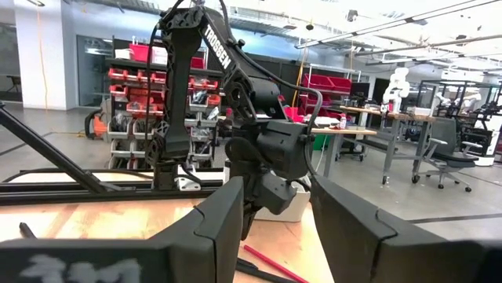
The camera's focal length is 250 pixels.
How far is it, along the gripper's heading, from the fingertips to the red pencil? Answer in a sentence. The approach depth from the fingertips to the red pencil is about 9.5 in.
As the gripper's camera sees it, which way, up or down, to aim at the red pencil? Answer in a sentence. To point straight at the red pencil, the robot's hand shifts in its camera picture down.
